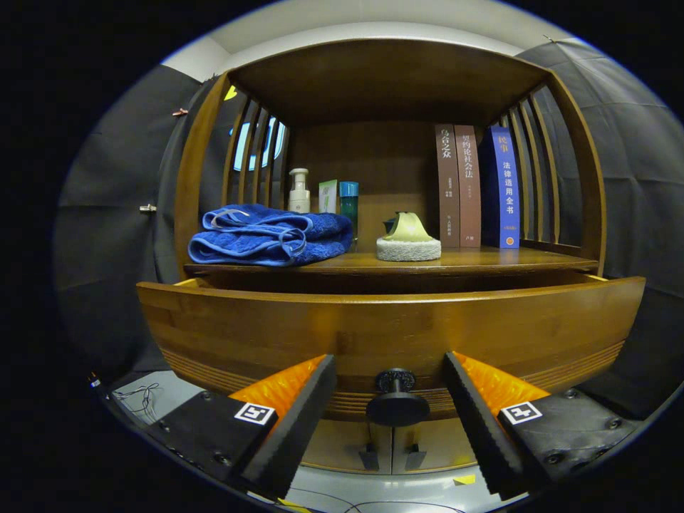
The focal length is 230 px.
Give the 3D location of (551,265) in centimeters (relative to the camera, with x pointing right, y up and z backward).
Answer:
(21.2, -0.8, -16.9)

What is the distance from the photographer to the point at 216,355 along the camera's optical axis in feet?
0.550

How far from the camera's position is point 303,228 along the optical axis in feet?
0.816

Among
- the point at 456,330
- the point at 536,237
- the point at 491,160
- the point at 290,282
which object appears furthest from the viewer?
the point at 491,160

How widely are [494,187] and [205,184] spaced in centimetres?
115.0

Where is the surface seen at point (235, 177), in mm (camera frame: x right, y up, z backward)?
(-204, 165, -377)

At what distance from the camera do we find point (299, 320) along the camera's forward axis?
0.149 meters

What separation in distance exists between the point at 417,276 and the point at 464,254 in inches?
4.10

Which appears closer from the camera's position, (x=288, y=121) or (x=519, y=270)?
(x=519, y=270)

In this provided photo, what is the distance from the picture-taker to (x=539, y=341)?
4.58 inches

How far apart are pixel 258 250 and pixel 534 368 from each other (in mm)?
279

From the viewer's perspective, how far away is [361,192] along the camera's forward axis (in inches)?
21.19

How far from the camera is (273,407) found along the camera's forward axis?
0.081 meters

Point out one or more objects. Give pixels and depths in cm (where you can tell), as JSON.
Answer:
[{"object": "folded blue towel", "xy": [269, 235], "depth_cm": 23.5}, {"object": "wooden countertop", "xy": [486, 260]}, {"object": "wooden drawer", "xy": [387, 335], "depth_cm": 13.8}, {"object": "pump bottle", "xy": [299, 191], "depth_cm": 45.5}]

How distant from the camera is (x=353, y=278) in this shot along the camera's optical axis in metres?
0.220

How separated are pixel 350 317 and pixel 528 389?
0.114 m

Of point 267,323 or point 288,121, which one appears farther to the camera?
point 288,121

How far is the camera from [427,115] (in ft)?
1.482
